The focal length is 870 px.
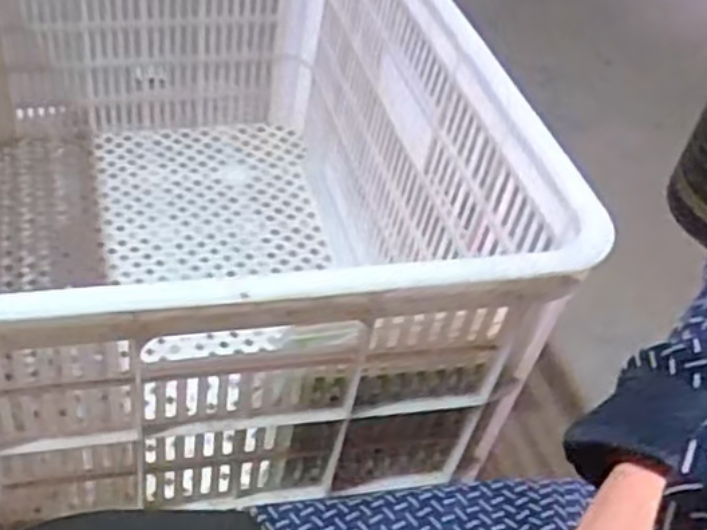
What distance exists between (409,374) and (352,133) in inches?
15.25

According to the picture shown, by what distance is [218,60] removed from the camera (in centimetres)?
99.9

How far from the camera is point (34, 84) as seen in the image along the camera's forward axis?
946 mm

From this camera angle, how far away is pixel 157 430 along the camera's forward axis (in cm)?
50.8

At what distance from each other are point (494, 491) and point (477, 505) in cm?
1.5

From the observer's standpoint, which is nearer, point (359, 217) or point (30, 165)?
point (359, 217)

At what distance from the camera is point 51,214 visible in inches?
35.17

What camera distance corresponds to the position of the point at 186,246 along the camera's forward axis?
889mm

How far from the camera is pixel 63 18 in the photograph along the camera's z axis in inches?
35.38

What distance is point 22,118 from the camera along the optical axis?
96.6 centimetres

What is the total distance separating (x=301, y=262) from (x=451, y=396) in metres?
0.37

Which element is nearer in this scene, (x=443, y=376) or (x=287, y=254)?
(x=443, y=376)

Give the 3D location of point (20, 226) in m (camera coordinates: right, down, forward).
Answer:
(-0.347, -0.041, 0.870)

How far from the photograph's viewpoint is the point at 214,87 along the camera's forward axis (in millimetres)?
1023

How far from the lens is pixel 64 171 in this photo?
37.41 inches

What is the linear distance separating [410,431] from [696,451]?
0.39 meters

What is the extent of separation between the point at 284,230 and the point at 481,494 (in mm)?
494

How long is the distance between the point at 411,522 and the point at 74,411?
0.720 ft

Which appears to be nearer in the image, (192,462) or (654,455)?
(654,455)

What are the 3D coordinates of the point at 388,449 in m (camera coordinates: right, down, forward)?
(0.023, 0.126, 0.598)

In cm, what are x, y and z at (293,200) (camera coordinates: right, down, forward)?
(-6.8, -7.2, 96.6)

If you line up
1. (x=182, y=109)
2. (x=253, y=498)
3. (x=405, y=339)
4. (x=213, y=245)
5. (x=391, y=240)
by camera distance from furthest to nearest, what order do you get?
(x=182, y=109) > (x=213, y=245) > (x=391, y=240) > (x=253, y=498) > (x=405, y=339)

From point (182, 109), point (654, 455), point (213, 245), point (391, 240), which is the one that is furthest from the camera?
point (182, 109)
